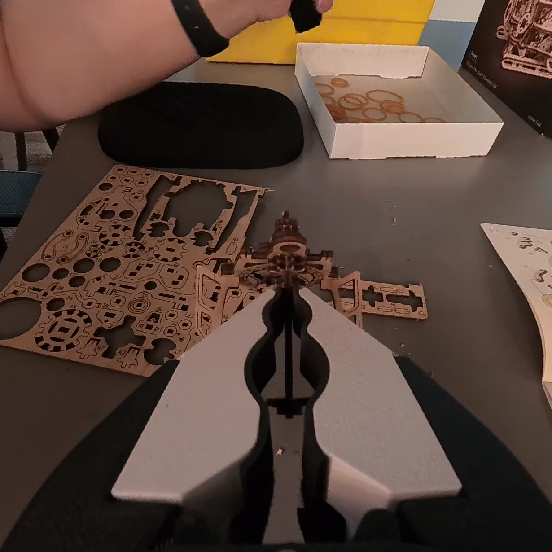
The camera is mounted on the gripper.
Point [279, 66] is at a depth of 50 cm.
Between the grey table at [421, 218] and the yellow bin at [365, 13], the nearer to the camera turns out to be the grey table.
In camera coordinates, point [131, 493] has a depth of 6 cm.
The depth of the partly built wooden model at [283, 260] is 15 cm.
